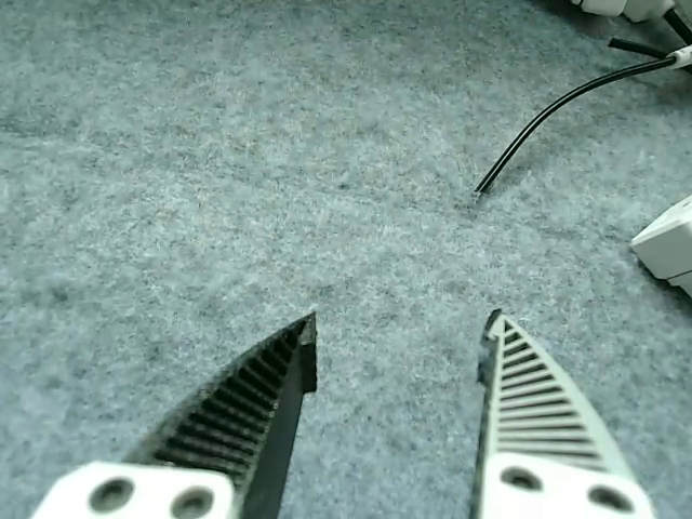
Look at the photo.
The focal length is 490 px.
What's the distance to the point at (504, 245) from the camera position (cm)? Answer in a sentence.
The camera is 19.8 centimeters from the point at (504, 245).

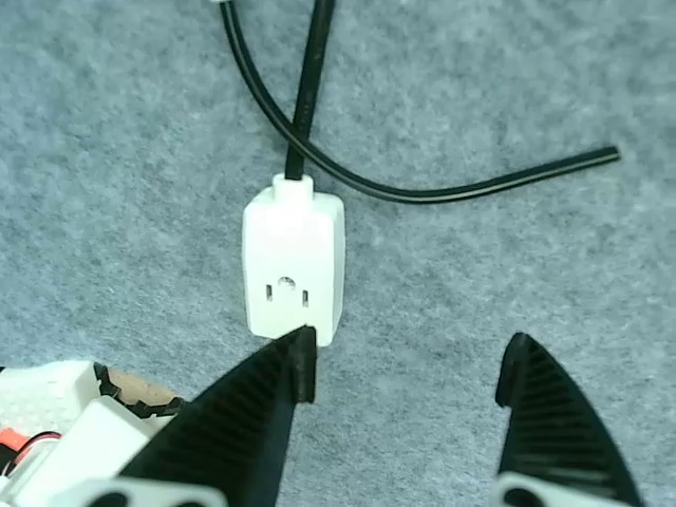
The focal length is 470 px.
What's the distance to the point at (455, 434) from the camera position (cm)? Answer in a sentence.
The camera is 20.6 centimeters from the point at (455, 434).

